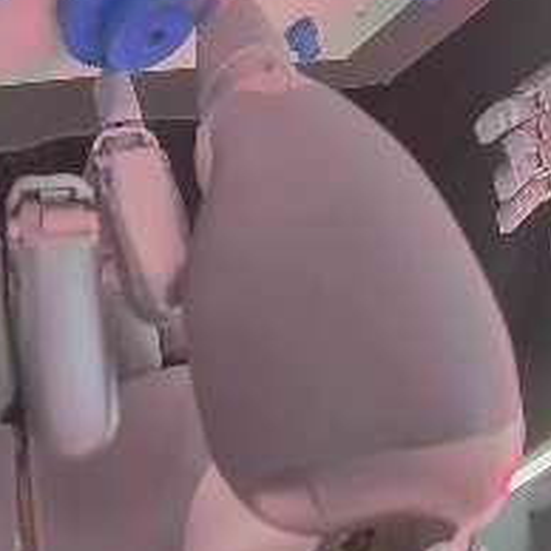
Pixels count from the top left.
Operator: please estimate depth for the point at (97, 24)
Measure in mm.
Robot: 104 mm
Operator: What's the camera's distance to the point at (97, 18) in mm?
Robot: 103 mm
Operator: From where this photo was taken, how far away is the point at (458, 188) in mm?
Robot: 967 mm
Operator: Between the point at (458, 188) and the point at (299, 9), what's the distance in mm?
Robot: 888 mm
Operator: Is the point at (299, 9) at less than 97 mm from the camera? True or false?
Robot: false
